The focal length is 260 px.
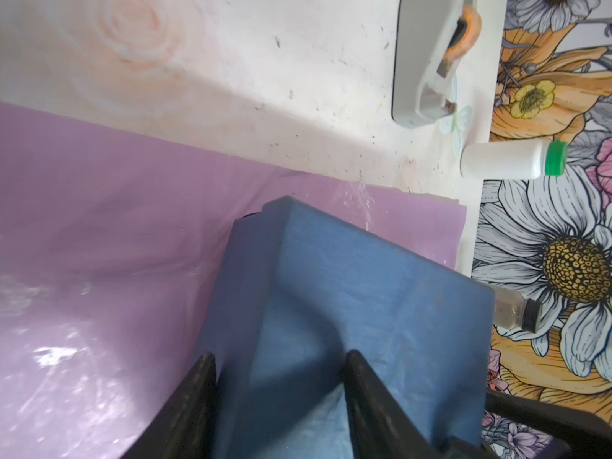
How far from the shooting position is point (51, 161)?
99 millimetres

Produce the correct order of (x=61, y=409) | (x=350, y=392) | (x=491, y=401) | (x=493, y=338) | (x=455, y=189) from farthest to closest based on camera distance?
(x=493, y=338)
(x=455, y=189)
(x=491, y=401)
(x=61, y=409)
(x=350, y=392)

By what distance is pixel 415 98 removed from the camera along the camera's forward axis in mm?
254

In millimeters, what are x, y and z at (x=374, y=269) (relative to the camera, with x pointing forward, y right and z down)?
(107, 26, 15)

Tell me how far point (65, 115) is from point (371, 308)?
0.149 meters

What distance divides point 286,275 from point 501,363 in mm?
675

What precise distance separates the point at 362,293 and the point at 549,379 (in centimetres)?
63.8

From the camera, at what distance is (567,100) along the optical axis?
48.3cm

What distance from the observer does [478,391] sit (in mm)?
139

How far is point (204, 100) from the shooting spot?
0.457 feet

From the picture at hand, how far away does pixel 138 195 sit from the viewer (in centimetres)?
12.3

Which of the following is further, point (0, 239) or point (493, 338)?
point (493, 338)

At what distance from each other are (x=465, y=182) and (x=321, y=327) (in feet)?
1.455

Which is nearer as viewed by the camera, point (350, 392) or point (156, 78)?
point (350, 392)

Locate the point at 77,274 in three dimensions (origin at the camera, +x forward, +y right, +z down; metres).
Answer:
(0.110, -0.106, 0.020)

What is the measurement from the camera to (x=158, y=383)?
0.142 metres

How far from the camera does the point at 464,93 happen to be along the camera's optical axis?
1.299ft

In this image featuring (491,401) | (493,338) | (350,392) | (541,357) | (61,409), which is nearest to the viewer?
(350,392)

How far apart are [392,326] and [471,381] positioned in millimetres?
61

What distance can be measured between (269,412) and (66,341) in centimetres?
10.4

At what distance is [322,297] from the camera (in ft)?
0.307

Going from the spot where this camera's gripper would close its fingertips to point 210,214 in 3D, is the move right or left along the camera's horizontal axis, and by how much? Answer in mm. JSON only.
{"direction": "left", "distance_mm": 48}

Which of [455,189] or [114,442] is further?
[455,189]

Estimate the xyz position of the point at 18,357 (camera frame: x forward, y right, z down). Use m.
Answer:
(0.100, -0.123, 0.051)

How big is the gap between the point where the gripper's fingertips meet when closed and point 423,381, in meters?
0.067

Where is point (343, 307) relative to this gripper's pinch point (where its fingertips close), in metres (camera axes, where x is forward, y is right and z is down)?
(0.003, 0.024, -0.021)

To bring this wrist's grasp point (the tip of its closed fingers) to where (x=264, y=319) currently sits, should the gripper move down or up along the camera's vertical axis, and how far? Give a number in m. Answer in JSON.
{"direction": "up", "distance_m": 0.021}
